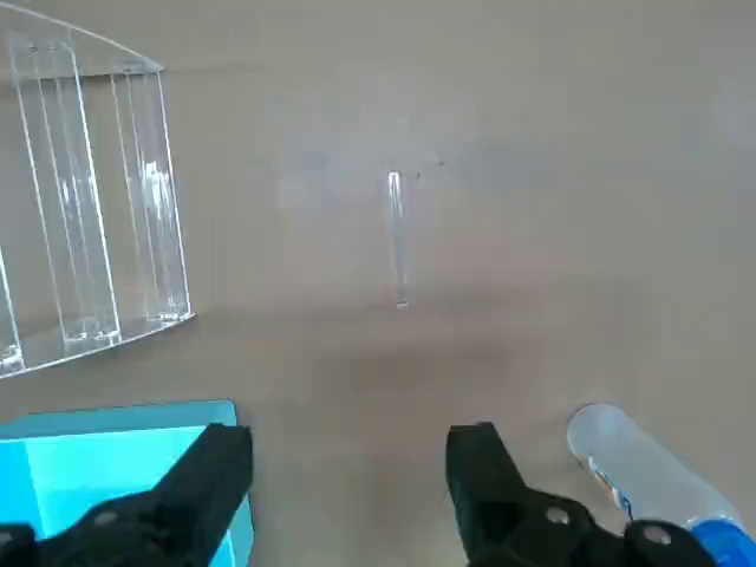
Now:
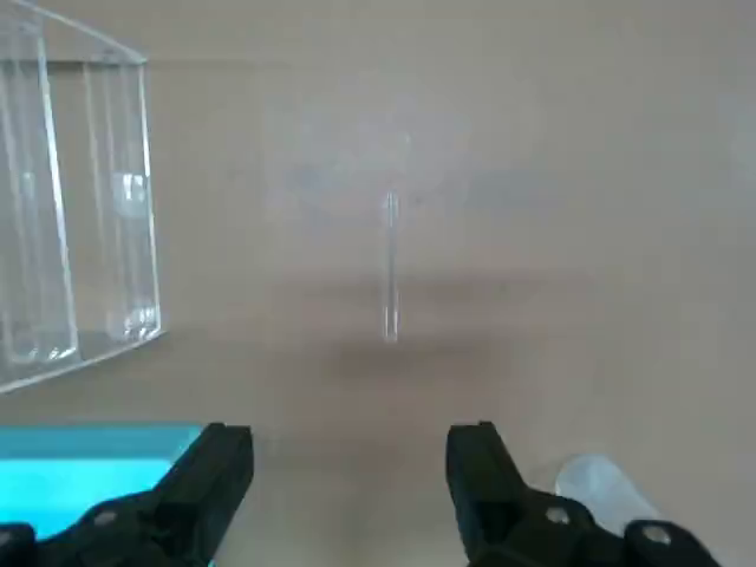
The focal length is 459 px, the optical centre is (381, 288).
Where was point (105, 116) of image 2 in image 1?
[132, 123]
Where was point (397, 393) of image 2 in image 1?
[411, 358]
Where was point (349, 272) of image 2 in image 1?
[359, 248]
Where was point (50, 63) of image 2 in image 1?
[83, 78]
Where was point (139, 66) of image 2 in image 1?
[157, 74]
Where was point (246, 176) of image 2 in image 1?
[260, 167]
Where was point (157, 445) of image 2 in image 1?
[196, 417]
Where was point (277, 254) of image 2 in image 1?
[292, 236]
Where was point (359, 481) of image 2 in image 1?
[382, 443]
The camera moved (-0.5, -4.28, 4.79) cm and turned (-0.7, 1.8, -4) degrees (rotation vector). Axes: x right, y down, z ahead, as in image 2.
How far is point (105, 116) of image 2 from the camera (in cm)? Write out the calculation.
In image 1: (132, 123)
Lens distortion: small
Without the rotation = (132, 123) rotated by (0.7, -1.8, 4) degrees = (124, 96)
Parallax in y = 96 − 116 = -20 px
Pixels from centre = 96 − 288 = -192 px
Depth = (focal length × move down − pixels from centre × move ahead) ÷ parallax = (459 × (-4.28) − (-192) × 4.79) ÷ (-20) = (-1964.52 − (-919.68)) ÷ (-20) = -1044.84 ÷ (-20) = 52.2 cm
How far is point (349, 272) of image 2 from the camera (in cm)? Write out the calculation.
In image 1: (359, 248)
Lens distortion: small
Without the rotation = (359, 248) rotated by (0.7, -1.8, 4) degrees = (348, 240)
Parallax in y = 240 − 272 = -32 px
Pixels from centre = 240 − 288 = -48 px
Depth = (focal length × move down − pixels from centre × move ahead) ÷ parallax = (459 × (-4.28) − (-48) × 4.79) ÷ (-32) = (-1964.52 − (-229.92)) ÷ (-32) = -1734.6 ÷ (-32) = 54.2 cm
